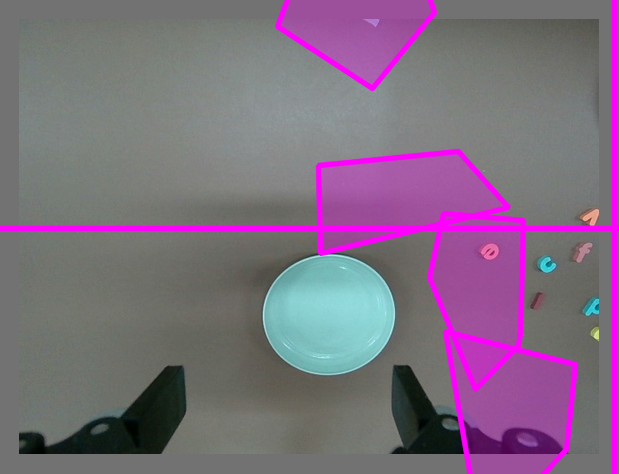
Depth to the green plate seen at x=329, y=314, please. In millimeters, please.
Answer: roughly 544 mm
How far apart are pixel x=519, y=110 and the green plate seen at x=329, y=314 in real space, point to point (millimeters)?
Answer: roughly 398 mm
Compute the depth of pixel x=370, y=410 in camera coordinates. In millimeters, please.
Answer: roughly 596 mm
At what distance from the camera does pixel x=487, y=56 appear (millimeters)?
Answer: roughly 463 mm
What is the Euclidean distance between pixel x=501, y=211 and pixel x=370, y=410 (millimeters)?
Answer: roughly 388 mm
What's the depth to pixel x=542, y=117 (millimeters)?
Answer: roughly 483 mm
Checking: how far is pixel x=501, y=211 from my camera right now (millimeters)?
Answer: roughly 515 mm
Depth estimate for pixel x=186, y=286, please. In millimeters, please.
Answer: roughly 531 mm
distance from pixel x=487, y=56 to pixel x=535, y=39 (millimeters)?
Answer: roughly 65 mm
